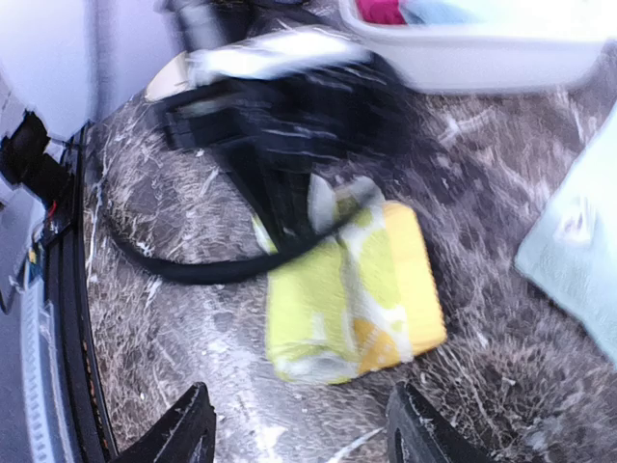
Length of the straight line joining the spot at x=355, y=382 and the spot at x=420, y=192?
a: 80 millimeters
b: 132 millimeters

b

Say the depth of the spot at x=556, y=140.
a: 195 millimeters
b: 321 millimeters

a

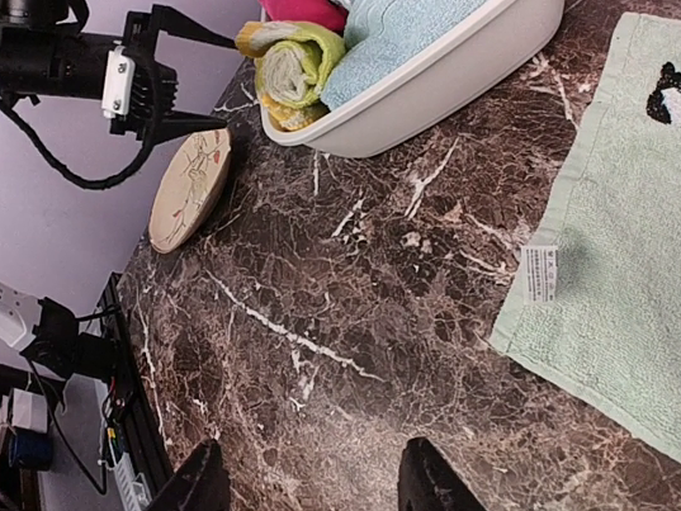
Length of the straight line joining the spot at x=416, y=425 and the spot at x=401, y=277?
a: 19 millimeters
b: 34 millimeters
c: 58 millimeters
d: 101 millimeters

d

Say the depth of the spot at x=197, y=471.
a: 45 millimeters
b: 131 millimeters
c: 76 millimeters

c

